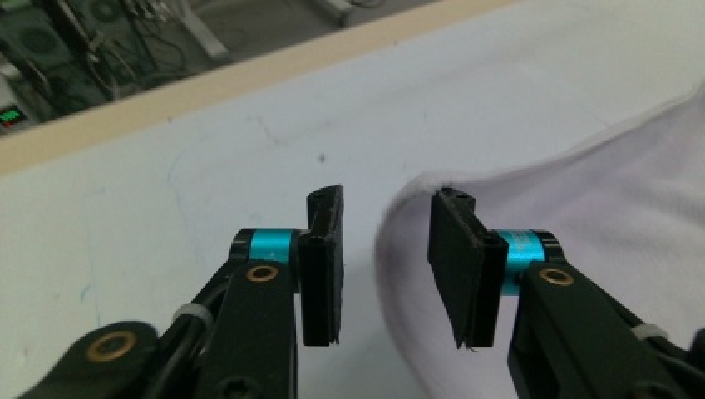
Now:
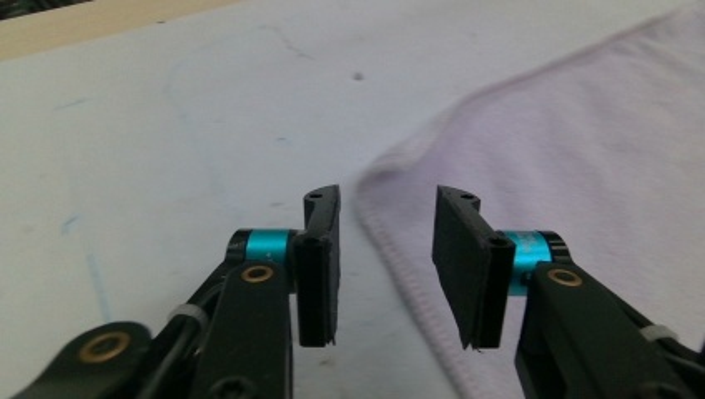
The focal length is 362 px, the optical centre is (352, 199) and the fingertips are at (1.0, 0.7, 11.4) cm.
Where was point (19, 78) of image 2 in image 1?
[62, 171]
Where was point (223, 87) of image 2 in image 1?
[213, 172]
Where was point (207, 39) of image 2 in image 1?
[204, 131]
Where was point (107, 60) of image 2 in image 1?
[127, 153]
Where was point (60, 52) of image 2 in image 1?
[93, 147]
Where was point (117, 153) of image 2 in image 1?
[127, 232]
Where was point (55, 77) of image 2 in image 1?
[88, 169]
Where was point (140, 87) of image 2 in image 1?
[150, 175]
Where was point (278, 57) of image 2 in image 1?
[258, 144]
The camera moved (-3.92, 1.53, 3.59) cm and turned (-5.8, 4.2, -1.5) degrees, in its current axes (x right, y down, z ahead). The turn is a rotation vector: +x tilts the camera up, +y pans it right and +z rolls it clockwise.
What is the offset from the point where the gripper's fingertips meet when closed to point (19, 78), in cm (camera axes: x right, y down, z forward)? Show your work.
In image 1: (62, 171)
Lens distortion: small
Without the rotation = (62, 171) rotated by (5.8, -4.2, 1.5) degrees = (12, 122)
Parallax in y = 122 - 78 = 44 px
Pixels from centre = 122 - 199 = -77 px
Depth = (focal length * move down - pixels from centre * move ahead) / parallax = (362 * 1.53 - (-77) * 3.59) / 44 = (553.86 - (-276.43)) / 44 = 830.29 / 44 = 18.9 cm
Right of the camera ≈ -17.6 cm
Down from the camera ≈ -6.4 cm
Offset = (right, down, depth) - fingertips = (-17.6, -6.4, 18.9) - (1.0, 0.7, 11.4) = (-18.6, -7.1, 7.5) cm
Would the fingertips close on that exact spot? no
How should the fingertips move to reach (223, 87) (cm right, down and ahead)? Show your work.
In image 1: (213, 172)
Lens distortion: small
Without the rotation = (213, 172) rotated by (5.8, -4.2, 1.5) degrees = (181, 129)
Parallax in x = 181 - 223 = -42 px
Pixels from centre = 181 - 352 = -171 px
Depth = (focal length * move right - pixels from centre * move ahead) / parallax = (362 * (-3.92) - (-171) * 3.59) / (-42) = (-1419.04 - (-613.89)) / (-42) = -805.15 / (-42) = 19.2 cm
Right of the camera = (x - centre x) * depth / focal length = (223 - 352) * 19.2 / 362 = -6.8 cm
Down from the camera = (y - centre y) * depth / focal length = (87 - 199) * 19.2 / 362 = -5.9 cm
Offset = (right, down, depth) - fingertips = (-6.8, -5.9, 19.2) - (1.0, 0.7, 11.4) = (-7.8, -6.6, 7.8) cm
Would the fingertips close on that exact spot? no
